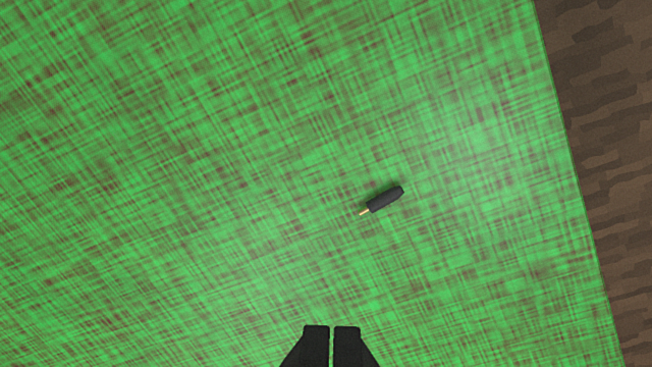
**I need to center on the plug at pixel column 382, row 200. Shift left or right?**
right

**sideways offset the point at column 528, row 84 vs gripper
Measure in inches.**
right: 5.6 in

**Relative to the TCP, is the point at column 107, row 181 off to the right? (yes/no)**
no

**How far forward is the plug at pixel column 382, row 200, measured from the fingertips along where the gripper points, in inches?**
about 10.6 in

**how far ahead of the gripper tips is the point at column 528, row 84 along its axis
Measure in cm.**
about 24.5 cm

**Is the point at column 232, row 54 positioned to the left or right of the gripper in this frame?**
left

